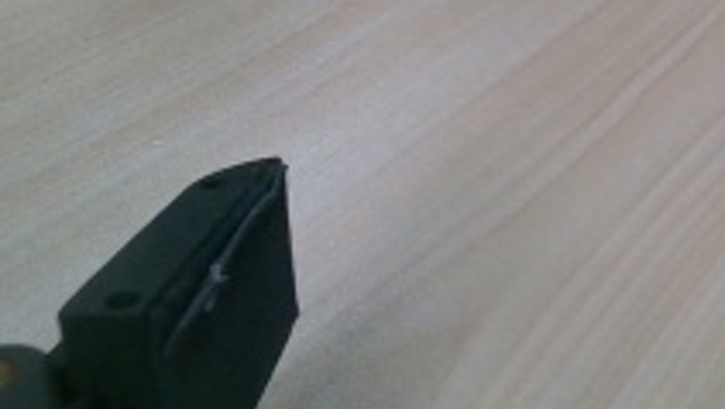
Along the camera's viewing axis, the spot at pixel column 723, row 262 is 16.8 cm out.
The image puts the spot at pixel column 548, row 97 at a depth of 18.0 cm.
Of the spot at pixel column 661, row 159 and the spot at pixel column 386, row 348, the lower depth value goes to the spot at pixel column 386, row 348.
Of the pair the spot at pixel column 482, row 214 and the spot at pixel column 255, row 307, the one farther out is the spot at pixel column 482, row 214.
